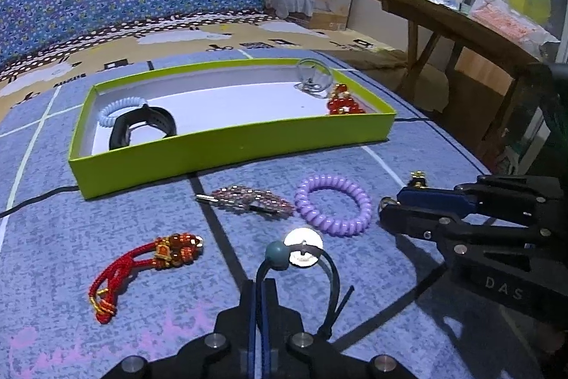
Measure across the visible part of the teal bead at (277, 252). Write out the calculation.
Physical size ≈ 1.5 cm
Endpoints: (277, 241), (277, 270)
Apparent size = 270 − 241 = 29 px
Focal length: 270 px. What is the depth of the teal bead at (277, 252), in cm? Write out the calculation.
Depth = focal length × physical size / apparent size = 270 × 1.5 / 29 = 14.0 cm
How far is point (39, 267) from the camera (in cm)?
12.0
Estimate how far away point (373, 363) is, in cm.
6.6
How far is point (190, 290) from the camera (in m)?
0.125
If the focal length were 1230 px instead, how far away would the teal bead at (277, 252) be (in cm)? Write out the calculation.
Depth = focal length × physical size / apparent size = 1230 × 1.5 / 29 = 63.6 cm
